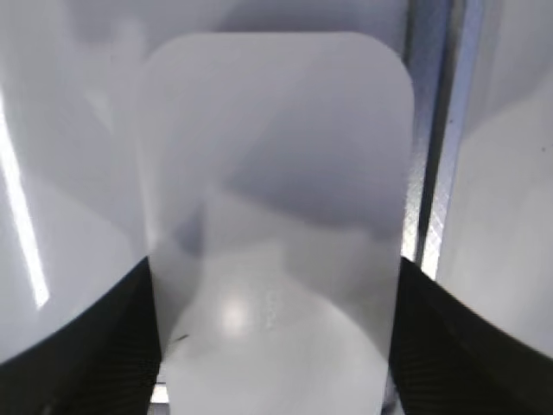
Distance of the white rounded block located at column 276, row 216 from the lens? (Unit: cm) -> around 9.5 cm
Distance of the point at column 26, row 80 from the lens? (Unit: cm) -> around 13.8 cm
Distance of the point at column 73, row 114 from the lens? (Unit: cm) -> around 14.1 cm
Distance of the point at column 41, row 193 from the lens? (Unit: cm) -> around 15.4 cm
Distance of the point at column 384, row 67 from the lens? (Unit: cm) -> around 8.8 cm
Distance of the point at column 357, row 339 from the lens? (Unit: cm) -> around 10.7 cm
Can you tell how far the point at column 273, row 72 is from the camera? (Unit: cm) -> around 8.7 cm
